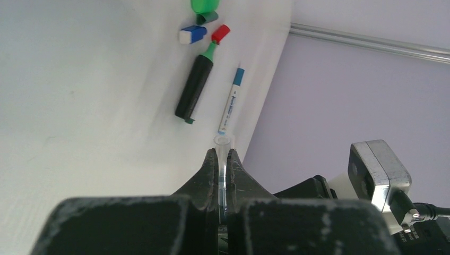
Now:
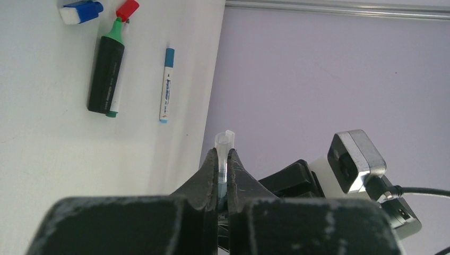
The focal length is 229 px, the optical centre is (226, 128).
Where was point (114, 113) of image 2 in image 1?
[192, 120]
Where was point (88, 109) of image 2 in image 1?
[175, 114]
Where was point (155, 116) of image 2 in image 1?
[216, 127]
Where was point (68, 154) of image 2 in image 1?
[153, 150]
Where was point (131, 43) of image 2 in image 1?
[216, 62]
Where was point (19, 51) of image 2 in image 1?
[148, 62]
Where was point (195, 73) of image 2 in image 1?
[252, 92]
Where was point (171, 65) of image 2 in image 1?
[238, 83]
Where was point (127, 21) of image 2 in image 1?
[218, 43]
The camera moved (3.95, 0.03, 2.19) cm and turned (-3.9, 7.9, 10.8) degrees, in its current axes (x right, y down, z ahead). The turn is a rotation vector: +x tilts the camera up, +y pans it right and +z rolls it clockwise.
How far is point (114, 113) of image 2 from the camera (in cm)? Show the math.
Same point in image 1: (192, 120)
Lens distortion: small
With the camera's turn undone = (192, 120) rotated by (3.9, -7.9, -10.8) degrees = (156, 114)
Parallax in x = 156 - 114 = 42 px
Pixels from centre = 156 - 226 = -70 px
Depth = (focal length * move right - pixels from centre * move ahead) / parallax = (229 * 3.95 - (-70) * 2.19) / 42 = (904.55 - (-153.3)) / 42 = 1057.85 / 42 = 25.2 cm
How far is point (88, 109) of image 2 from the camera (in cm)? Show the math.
Same point in image 1: (175, 114)
Lens distortion: small
With the camera's turn undone = (175, 114) rotated by (3.9, -7.9, -10.8) degrees = (137, 111)
Parallax in x = 137 - 88 = 49 px
Pixels from centre = 137 - 226 = -89 px
Depth = (focal length * move right - pixels from centre * move ahead) / parallax = (229 * 3.95 - (-89) * 2.19) / 49 = (904.55 - (-194.91)) / 49 = 1099.46 / 49 = 22.4 cm
